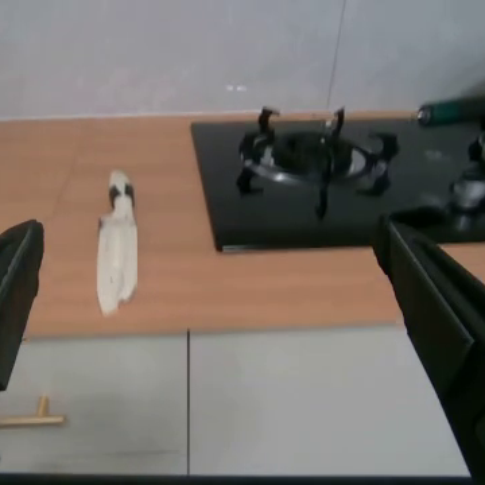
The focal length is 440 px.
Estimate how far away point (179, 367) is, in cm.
43.1
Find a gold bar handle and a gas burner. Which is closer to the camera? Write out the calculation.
Gold bar handle: at (41, 419), depth ~ 45.7 cm
Gas burner: at (310, 159), depth ~ 61.9 cm
Compare the depths: 45.7 < 61.9
Closer: gold bar handle
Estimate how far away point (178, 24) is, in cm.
77.9
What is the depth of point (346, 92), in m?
0.863
